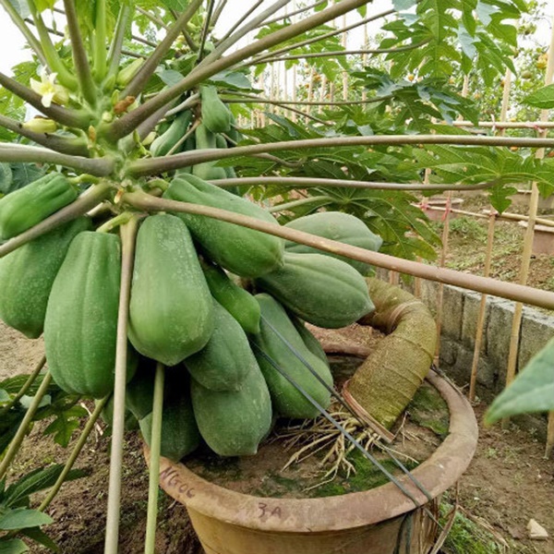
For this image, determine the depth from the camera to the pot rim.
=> ~123 cm
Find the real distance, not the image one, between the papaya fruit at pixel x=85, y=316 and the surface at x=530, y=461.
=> ~143 cm
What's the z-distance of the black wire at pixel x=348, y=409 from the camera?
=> ~139 cm
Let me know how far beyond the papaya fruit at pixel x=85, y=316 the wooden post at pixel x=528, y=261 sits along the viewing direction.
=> ~100 cm
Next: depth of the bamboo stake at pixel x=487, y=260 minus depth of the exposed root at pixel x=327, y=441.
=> ~95 cm
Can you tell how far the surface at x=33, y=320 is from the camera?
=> ~118 cm
